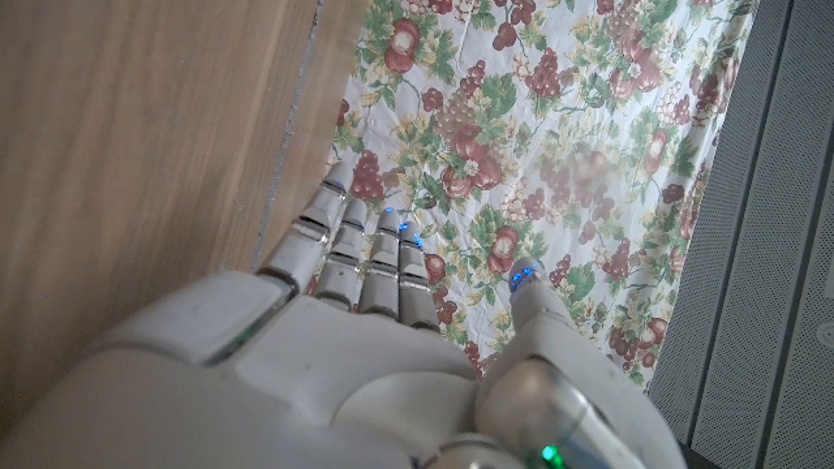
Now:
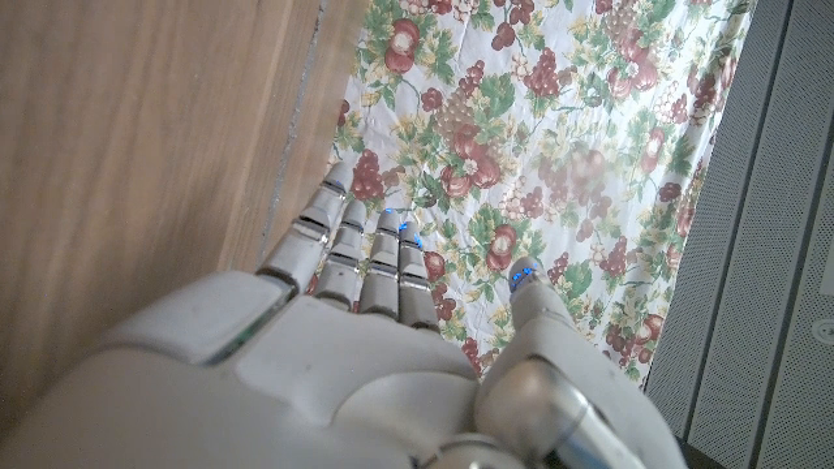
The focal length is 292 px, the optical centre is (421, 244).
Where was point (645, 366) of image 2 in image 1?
[649, 370]
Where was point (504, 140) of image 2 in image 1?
[506, 140]
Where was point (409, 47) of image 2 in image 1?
[410, 47]
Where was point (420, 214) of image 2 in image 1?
[420, 215]
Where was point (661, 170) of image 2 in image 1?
[664, 171]
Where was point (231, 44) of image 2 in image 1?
[222, 30]
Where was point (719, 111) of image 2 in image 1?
[722, 112]
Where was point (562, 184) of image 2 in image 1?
[564, 185]
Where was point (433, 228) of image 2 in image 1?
[433, 230]
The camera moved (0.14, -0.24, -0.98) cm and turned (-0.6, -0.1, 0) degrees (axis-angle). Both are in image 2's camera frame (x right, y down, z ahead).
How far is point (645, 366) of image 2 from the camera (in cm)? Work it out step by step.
In image 1: (649, 370)
Lens distortion: small, but non-square pixels can throw off triangulation
Depth ≈ 73.3 cm
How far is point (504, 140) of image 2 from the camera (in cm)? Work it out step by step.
In image 1: (506, 140)
Lens distortion: small
Without the rotation = (506, 140) rotated by (0.6, 0.1, 0) degrees = (507, 136)
Disparity in y = 136 - 140 = -4 px, too small to triangulate
Depth ≈ 60.8 cm
